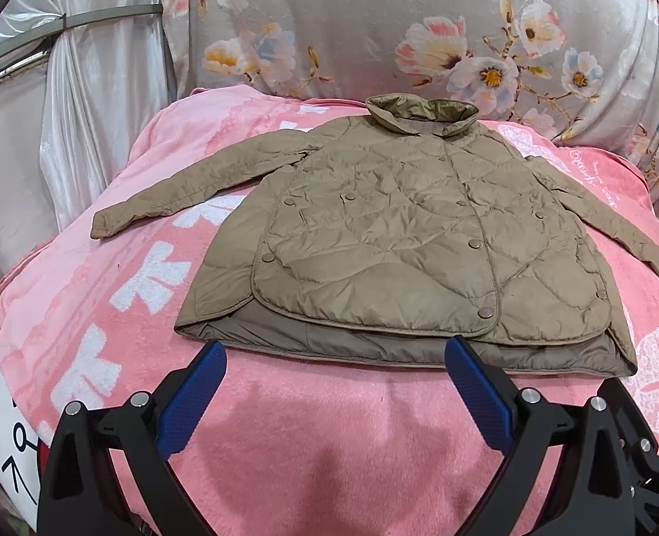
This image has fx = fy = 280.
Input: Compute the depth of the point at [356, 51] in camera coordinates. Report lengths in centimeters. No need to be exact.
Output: approximately 54 centimeters
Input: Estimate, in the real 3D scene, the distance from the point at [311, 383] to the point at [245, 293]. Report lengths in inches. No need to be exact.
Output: approximately 4 inches
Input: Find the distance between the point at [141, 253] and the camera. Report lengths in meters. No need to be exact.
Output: approximately 0.32 meters
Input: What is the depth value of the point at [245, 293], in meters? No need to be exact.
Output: approximately 0.24 meters
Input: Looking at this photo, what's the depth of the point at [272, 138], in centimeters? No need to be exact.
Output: approximately 49 centimeters
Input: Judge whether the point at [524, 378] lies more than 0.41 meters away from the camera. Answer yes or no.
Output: no
